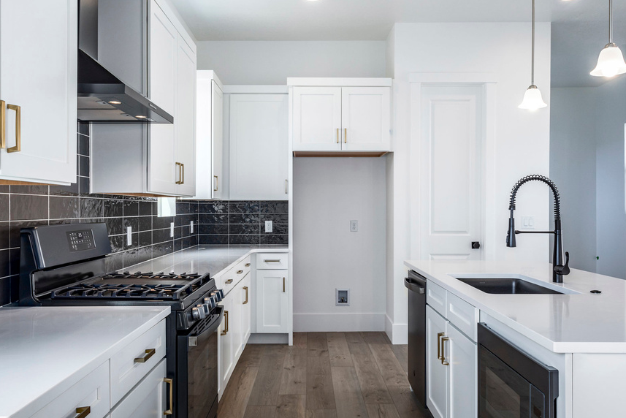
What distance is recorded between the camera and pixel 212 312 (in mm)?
2069

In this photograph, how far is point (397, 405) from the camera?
110 inches

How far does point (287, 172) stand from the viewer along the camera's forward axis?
13.6 feet

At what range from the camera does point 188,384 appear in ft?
5.61

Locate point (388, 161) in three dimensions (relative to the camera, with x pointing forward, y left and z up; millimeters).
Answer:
(4345, -710, 443)

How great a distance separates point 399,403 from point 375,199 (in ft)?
7.00

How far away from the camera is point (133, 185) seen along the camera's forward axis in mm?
2289

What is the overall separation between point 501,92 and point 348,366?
2.66m

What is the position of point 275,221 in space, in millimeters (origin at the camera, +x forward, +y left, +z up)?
(4478, 359, -118)

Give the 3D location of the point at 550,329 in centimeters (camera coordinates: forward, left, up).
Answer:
(128, -67, -34)

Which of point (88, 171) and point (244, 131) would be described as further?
point (244, 131)

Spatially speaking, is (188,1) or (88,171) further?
(188,1)

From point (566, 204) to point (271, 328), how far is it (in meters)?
4.28

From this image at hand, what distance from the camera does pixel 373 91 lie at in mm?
4025

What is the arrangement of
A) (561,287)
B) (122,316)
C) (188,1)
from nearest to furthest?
(122,316) < (561,287) < (188,1)

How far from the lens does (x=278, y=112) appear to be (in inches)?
165

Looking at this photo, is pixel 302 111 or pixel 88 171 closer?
pixel 88 171

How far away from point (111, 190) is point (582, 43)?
176 inches

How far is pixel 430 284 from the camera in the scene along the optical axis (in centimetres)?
247

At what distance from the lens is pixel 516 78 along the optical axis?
13.1 feet

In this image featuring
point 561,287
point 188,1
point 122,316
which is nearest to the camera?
point 122,316

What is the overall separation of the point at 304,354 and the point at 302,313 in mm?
756

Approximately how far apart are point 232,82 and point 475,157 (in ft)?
7.84
